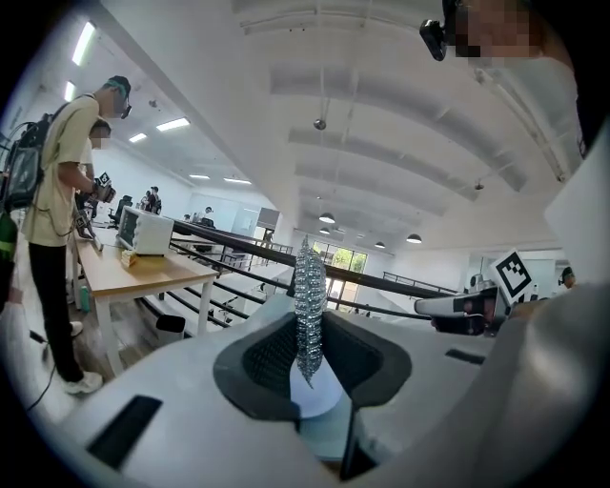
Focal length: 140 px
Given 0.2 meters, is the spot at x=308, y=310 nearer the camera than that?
Yep
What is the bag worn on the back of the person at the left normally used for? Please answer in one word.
Carrying
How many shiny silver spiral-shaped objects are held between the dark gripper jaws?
One
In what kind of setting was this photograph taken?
It was taken inside a large, white-walled indoor workspace with a high ceiling.
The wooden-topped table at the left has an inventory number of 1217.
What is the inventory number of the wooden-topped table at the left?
1217
